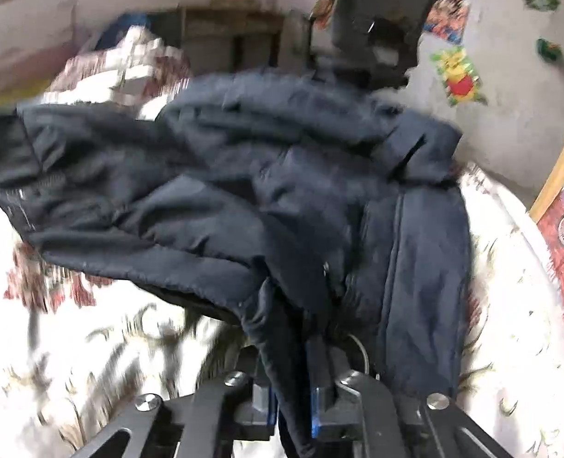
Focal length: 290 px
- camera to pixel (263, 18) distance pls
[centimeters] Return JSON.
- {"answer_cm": 135.6}
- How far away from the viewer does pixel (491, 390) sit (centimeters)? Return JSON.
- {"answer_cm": 15.1}
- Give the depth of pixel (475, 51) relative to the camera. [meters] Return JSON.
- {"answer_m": 1.233}
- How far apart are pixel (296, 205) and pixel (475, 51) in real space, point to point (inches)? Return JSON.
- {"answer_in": 76.2}
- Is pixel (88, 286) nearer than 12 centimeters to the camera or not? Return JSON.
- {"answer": false}
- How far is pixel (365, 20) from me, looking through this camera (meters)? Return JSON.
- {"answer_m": 0.833}
